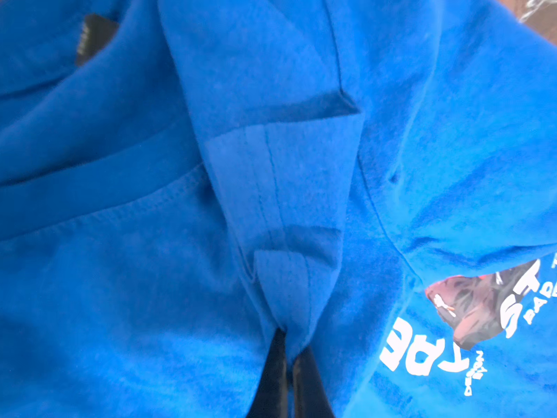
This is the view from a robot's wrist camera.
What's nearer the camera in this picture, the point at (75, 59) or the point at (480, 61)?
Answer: the point at (75, 59)
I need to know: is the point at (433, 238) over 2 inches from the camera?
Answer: yes
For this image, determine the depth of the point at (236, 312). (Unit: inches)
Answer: about 4.3 inches
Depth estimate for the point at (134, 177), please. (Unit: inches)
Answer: about 3.5 inches
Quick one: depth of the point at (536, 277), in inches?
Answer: about 7.0 inches
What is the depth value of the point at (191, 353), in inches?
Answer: about 4.1 inches
